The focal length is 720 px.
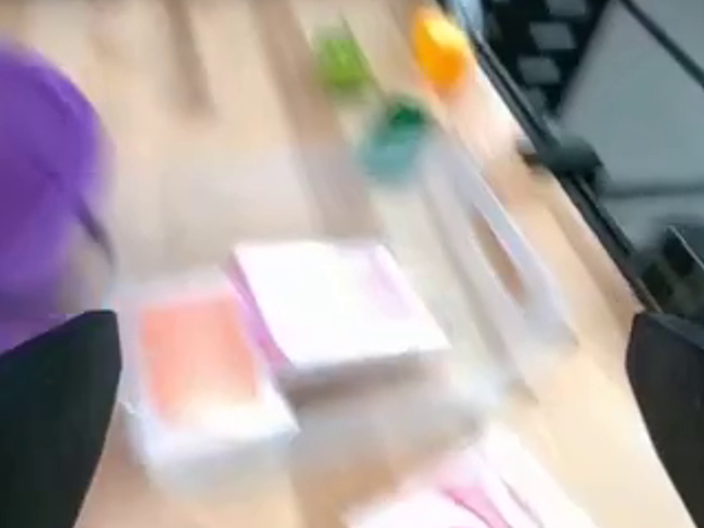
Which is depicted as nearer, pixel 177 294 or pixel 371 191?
pixel 177 294

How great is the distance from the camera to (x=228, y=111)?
20.13 inches

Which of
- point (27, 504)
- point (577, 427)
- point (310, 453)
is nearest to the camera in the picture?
point (27, 504)

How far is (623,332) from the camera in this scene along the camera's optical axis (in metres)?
0.426

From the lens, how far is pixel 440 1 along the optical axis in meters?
0.678

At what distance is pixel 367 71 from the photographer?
54.0cm

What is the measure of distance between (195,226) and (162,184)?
0.144ft

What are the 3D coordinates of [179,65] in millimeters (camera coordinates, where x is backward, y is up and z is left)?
(-542, 155, 134)

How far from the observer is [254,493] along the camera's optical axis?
1.063 feet

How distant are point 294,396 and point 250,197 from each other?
14.7 cm

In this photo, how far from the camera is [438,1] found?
26.68 inches

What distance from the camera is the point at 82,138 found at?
0.879 feet

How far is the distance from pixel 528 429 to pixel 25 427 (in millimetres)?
325

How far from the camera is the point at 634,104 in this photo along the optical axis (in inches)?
89.19

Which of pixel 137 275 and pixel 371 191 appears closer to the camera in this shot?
pixel 137 275

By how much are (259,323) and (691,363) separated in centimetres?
26.4

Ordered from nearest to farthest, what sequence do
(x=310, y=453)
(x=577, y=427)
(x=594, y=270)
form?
(x=310, y=453)
(x=577, y=427)
(x=594, y=270)

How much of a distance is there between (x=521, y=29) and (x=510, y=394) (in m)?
0.516

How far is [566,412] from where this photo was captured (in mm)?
382

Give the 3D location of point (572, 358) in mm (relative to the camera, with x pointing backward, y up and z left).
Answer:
(-406, -52, -122)

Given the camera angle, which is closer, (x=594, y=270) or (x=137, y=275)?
(x=137, y=275)

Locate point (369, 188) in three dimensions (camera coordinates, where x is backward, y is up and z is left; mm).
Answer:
(-477, 51, -11)

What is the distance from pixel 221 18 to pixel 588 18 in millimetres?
421
